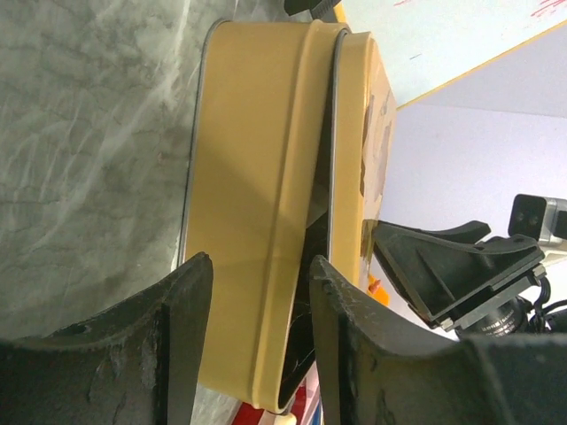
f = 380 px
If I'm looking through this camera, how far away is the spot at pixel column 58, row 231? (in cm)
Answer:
Roughly 11.6 cm.
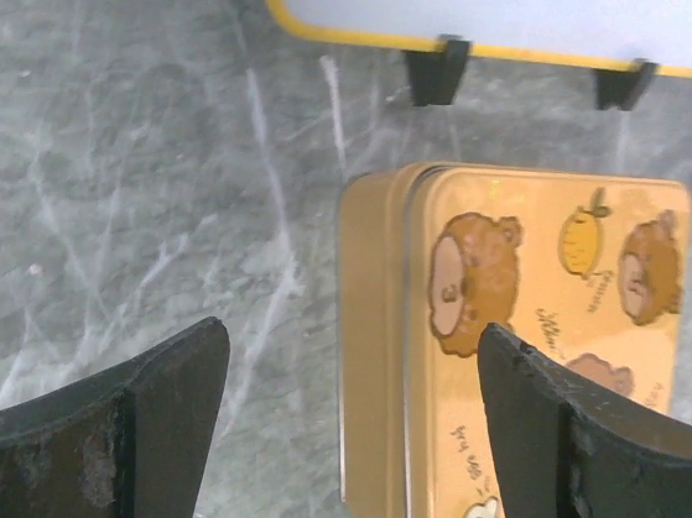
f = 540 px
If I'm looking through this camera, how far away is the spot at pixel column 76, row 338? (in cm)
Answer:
Roughly 21.3 cm.
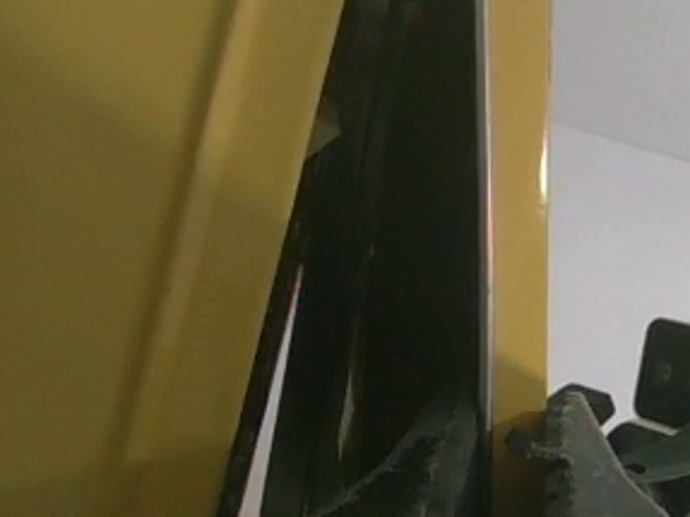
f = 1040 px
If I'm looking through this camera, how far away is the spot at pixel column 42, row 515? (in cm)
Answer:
Roughly 13.3 cm.
